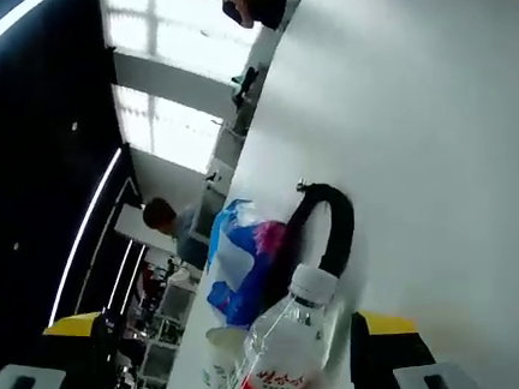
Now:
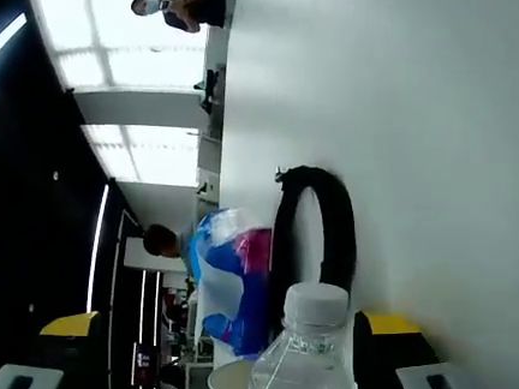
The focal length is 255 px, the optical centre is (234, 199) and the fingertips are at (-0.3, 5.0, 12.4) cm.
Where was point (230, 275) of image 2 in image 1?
[244, 253]
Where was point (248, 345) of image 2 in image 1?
[239, 316]
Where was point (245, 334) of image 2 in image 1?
[242, 306]
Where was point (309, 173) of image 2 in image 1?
[328, 191]
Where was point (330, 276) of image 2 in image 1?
[327, 267]
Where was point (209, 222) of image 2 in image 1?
[235, 208]
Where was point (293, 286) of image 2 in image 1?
[301, 264]
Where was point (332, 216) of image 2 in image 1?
[339, 225]
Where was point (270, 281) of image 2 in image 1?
[272, 267]
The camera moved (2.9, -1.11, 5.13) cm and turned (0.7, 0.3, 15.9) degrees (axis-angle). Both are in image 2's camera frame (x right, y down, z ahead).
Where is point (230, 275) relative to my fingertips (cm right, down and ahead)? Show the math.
In image 1: (244, 253)
Lens distortion: small
Without the rotation = (244, 253) rotated by (-0.7, -0.3, -15.9) degrees = (258, 252)
Shift in x = 258 - 230 = 28 px
Pixels from centre = 258 - 234 = 24 px
Depth = (focal length * move right - pixels from centre * move ahead) / shift = (255 * 2.9 - 24 * 5.13) / 28 = (739.5 - 123.12) / 28 = 616.38 / 28 = 22.0 cm
Right of the camera: about -0.4 cm
Down from the camera: about 6.8 cm
From the fingertips = (right, down, depth) - fingertips = (-0.4, 6.8, 22.0) - (-0.3, 5.0, 12.4) = (-0.1, 1.8, 9.6) cm
Would the fingertips close on that exact spot? no
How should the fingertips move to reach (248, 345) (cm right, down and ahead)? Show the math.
In image 1: (239, 316)
Lens distortion: too large to triangulate
Depth by eye: about 22.4 cm
Right of the camera: about 1.3 cm
Down from the camera: about 14.5 cm
From the fingertips = (right, down, depth) - fingertips = (1.3, 14.5, 22.4) - (-0.3, 5.0, 12.4) = (1.6, 9.5, 10.0) cm
Would the fingertips close on that exact spot? no
